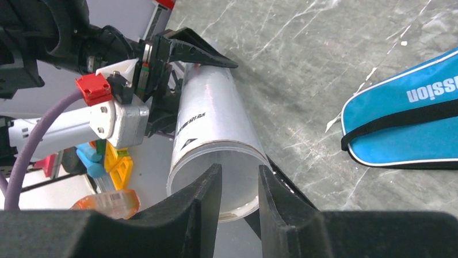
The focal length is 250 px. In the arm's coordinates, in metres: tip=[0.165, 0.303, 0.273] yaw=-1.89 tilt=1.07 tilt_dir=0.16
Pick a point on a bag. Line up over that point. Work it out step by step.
Bag: at (415, 118)
Spot straight below the gripper: (249, 167)
Gap right in the picture ≈ 0.063 m
Gap up in the picture ≈ 0.045 m
Picture right, in the arm's axes = (cos(yaw), sin(yaw)) = (cos(-1.89), sin(-1.89)) = (-0.314, -0.949)
Picture up, in the arm's axes = (-sin(yaw), cos(yaw)) = (0.949, -0.314)
Move = gap right × picture right + gap up × picture up = 0.063 × (-0.314, -0.949) + 0.045 × (0.949, -0.314) = (0.023, -0.074) m
Goal = tip + move = (0.165, 0.303) + (0.023, -0.074) = (0.188, 0.229) m
Length of the move = √(0.023² + (-0.074)²) = 0.077 m
Lined up before moving (within 0.02 m)? 0.077 ≥ 0.02, so no
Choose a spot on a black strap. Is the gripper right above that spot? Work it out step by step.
Black strap: at (456, 107)
Spot straight below the gripper: (249, 167)
Gap right in the picture ≈ 0.102 m
Gap up in the picture ≈ 0.055 m
Picture right, in the arm's axes = (cos(yaw), sin(yaw)) = (cos(-1.89), sin(-1.89)) = (-0.314, -0.949)
Picture up, in the arm's axes = (-sin(yaw), cos(yaw)) = (0.949, -0.314)
Move = gap right × picture right + gap up × picture up = 0.102 × (-0.314, -0.949) + 0.055 × (0.949, -0.314) = (0.020, -0.114) m
Goal = tip + move = (0.165, 0.303) + (0.020, -0.114) = (0.185, 0.189) m
Length of the move = √(0.020² + (-0.114)²) = 0.116 m
Lined up (within 0.02 m)? 0.116 ≥ 0.02, so no
